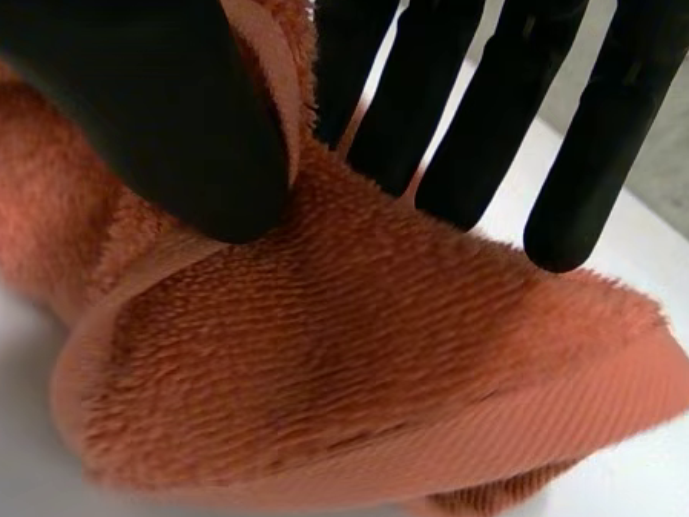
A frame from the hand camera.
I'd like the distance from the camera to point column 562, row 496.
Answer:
It's 181mm away.
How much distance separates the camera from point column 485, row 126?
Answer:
Point column 485, row 126 sits about 129mm away.
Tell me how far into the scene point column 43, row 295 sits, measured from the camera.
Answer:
It's 132mm away.
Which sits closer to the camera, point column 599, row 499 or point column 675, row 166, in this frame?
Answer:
Point column 599, row 499 is closest.
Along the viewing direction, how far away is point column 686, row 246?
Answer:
509mm, roughly.
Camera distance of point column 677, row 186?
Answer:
Roughly 519mm from the viewpoint.
